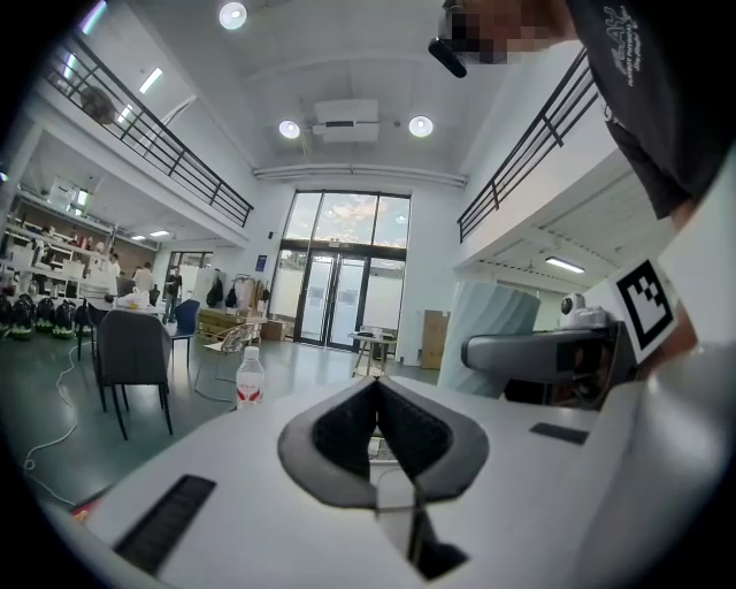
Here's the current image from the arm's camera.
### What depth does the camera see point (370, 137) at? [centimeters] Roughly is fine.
329 cm.

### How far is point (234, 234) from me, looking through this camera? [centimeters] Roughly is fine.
353 cm.

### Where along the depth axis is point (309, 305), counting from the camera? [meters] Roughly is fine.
4.17 m.

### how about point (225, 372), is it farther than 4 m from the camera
No.

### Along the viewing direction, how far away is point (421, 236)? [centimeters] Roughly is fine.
410 cm.

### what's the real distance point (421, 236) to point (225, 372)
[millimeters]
4591 mm.

